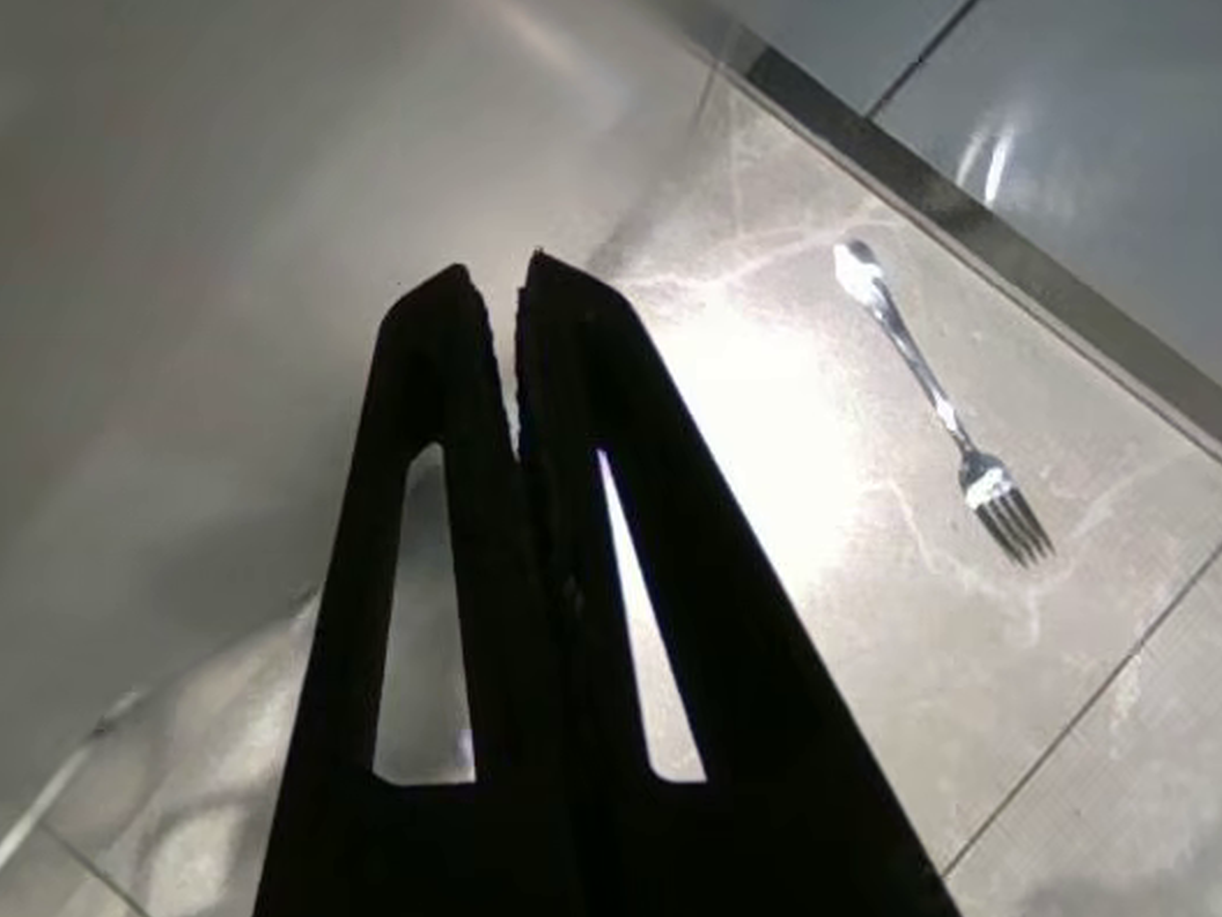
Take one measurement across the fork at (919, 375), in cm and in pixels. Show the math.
Actual size ≈ 22.0 cm
Edge pixels: (838, 243), (1033, 561)
Apparent size = √((1033 − 838)² + (561 − 243)²) = 373 px
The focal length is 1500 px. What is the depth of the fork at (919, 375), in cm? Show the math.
Depth = focal length × actual size / apparent size = 1500 × 22.0 / 373 = 88.5 cm
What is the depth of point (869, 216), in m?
0.89
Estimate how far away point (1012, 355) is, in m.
0.88
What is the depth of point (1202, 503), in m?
0.86
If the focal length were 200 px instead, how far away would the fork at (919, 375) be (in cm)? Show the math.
Depth = focal length × actual size / apparent size = 200 × 22.0 / 373 = 11.8 cm
